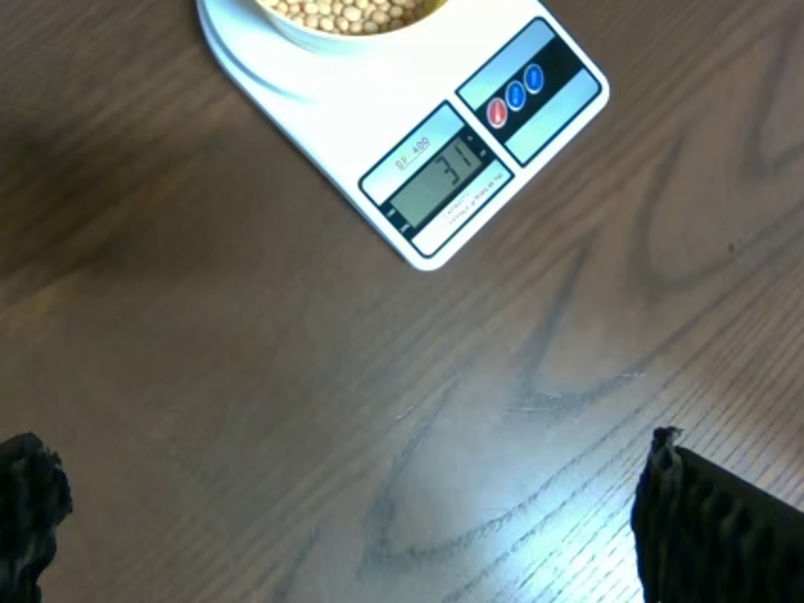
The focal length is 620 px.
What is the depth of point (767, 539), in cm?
7.1
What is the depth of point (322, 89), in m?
0.314
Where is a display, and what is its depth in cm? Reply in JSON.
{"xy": [453, 167], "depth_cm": 32.7}
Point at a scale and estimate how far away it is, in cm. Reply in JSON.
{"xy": [432, 121], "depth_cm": 32.7}
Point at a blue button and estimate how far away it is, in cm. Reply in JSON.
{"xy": [532, 76], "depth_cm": 33.6}
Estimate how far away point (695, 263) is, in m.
0.347
